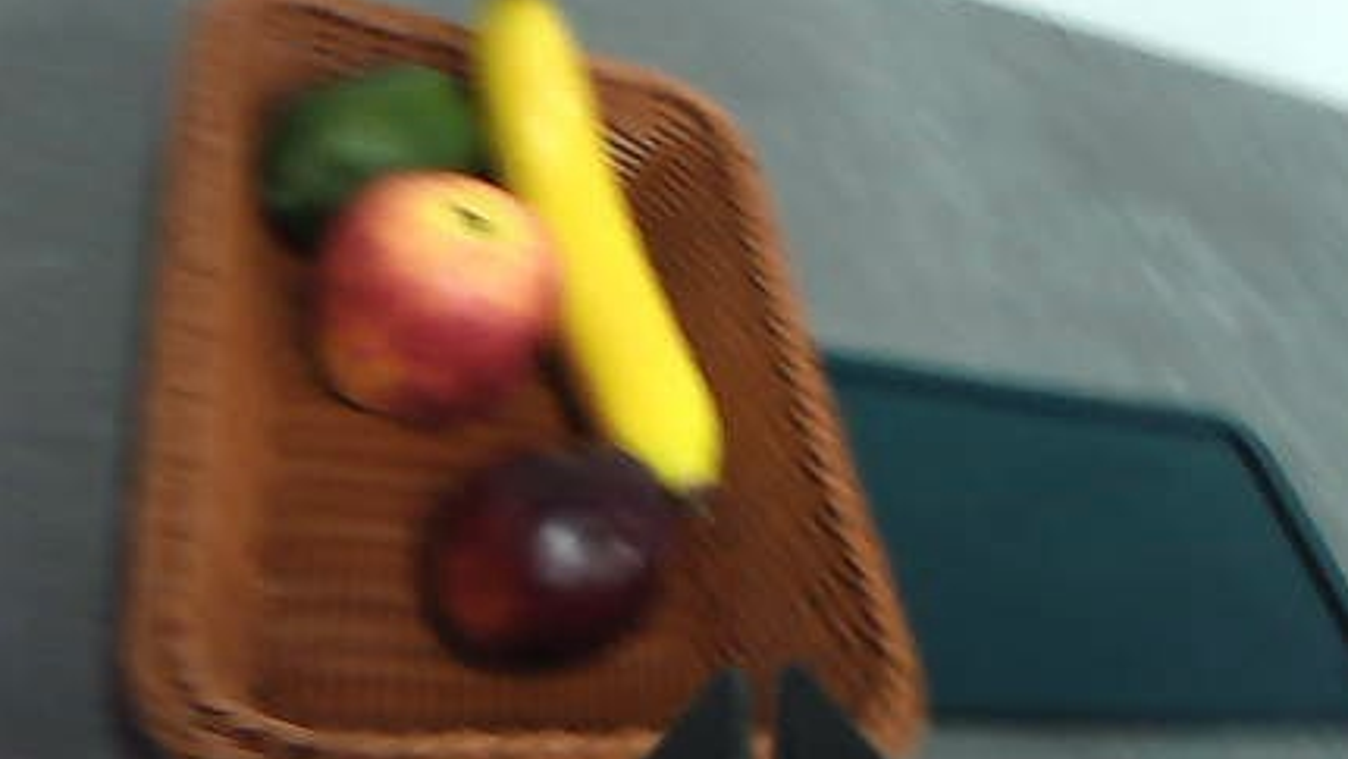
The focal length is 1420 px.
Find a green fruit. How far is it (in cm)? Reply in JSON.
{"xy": [368, 133], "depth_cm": 43.7}
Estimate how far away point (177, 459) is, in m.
0.330
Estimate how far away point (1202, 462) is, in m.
0.629
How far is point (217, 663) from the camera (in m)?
0.322
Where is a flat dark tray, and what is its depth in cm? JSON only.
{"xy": [1101, 537], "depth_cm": 56.1}
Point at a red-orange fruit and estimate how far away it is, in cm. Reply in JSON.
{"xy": [431, 286], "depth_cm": 39.0}
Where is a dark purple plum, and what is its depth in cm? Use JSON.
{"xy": [543, 559], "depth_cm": 35.2}
